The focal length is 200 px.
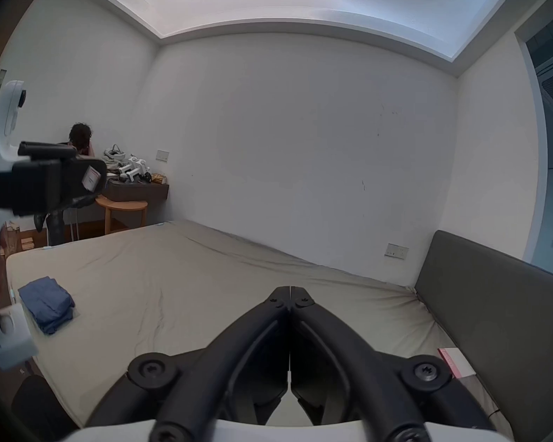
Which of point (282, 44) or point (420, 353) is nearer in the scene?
point (420, 353)

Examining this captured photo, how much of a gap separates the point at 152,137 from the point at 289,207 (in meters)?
1.602

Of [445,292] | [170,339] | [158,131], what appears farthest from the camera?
[158,131]

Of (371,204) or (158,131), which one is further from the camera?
(158,131)

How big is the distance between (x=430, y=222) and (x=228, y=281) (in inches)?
55.98

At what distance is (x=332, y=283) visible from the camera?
1185 mm

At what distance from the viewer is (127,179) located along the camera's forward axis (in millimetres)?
1300

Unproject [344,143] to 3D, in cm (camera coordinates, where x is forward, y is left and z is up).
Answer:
(127.4, -47.9, 54.8)

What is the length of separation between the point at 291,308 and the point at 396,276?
1562mm

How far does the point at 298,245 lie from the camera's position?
4.795 feet

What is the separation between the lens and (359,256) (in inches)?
53.53

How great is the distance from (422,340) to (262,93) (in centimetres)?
192.1

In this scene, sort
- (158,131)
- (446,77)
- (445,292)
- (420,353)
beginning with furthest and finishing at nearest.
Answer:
(158,131), (446,77), (445,292), (420,353)

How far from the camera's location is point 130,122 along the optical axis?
5.745 feet

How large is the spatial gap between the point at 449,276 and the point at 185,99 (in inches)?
98.84

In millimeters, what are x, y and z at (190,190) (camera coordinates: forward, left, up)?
(1633, 752, 258)

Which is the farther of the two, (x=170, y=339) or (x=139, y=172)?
(x=139, y=172)

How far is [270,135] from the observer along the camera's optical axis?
55.00 inches

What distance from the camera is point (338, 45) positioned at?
114.4 cm

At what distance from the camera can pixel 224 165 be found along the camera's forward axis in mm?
1520

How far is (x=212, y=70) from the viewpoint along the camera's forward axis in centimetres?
143.7

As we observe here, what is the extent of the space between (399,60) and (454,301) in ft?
5.887

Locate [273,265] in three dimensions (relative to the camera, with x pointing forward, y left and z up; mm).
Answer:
(1255, 21, -285)
